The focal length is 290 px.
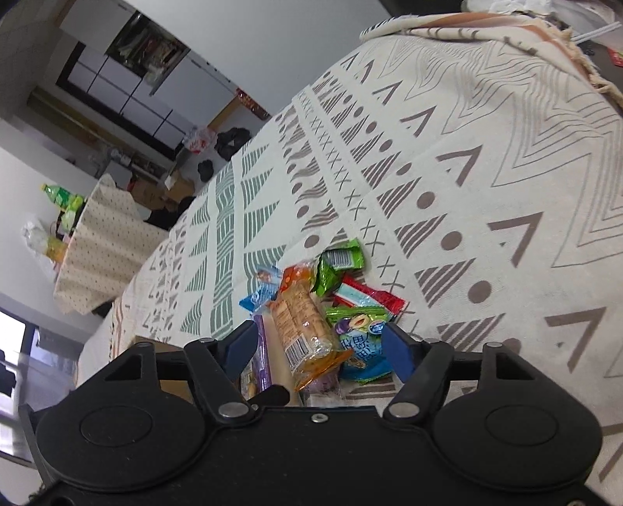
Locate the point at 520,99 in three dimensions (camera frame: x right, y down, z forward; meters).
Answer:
(0.163, -0.127, 0.168)

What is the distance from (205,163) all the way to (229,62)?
963 millimetres

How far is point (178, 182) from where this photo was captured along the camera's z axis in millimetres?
1944

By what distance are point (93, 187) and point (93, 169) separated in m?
1.269

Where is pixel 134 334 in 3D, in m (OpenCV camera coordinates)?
(-0.467, 0.198, 0.605)

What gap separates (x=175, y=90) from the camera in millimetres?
2059

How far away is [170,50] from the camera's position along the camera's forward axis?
192.3 cm

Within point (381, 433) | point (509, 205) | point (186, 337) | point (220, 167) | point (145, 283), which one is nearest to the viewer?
point (381, 433)

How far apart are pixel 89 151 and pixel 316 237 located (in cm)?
340.4

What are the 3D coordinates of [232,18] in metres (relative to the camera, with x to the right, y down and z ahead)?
(-0.395, -1.081, 0.949)

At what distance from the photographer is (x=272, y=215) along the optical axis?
38.0 centimetres

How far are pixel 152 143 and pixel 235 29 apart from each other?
7.874ft

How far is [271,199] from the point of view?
400 mm

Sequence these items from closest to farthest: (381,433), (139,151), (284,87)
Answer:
(381,433)
(284,87)
(139,151)

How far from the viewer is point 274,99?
134.2 cm

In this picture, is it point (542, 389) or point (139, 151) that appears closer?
point (542, 389)

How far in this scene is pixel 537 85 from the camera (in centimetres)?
15.6

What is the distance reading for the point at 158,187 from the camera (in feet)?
6.942

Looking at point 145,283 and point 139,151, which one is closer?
point 145,283

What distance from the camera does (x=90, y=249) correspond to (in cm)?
79.1

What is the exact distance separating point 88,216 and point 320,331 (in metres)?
1.031

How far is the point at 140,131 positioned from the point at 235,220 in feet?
10.544

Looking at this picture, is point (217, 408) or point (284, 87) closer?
point (217, 408)
